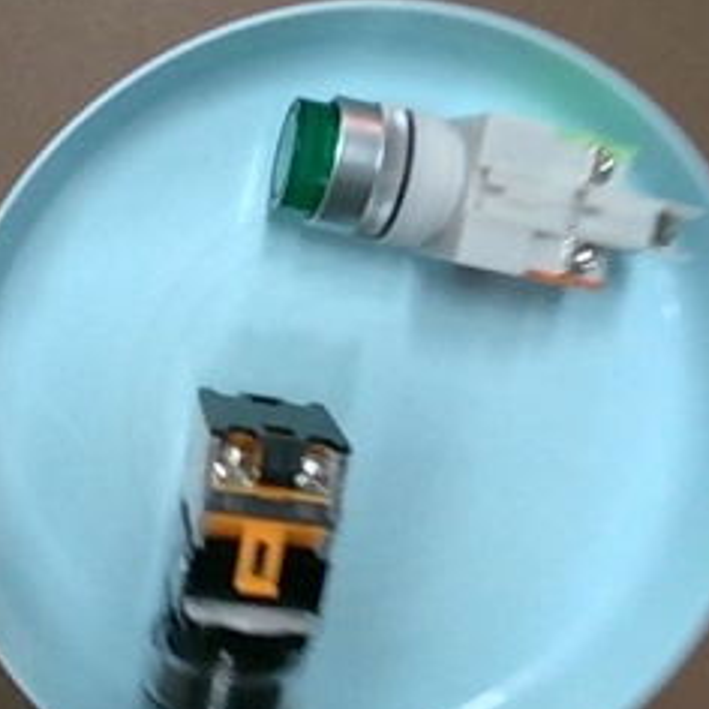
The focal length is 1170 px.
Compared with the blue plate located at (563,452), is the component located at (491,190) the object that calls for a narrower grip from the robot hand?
yes
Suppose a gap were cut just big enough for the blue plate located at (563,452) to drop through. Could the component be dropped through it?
yes
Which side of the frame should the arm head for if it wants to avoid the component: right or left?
left
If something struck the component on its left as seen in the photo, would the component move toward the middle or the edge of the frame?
the edge
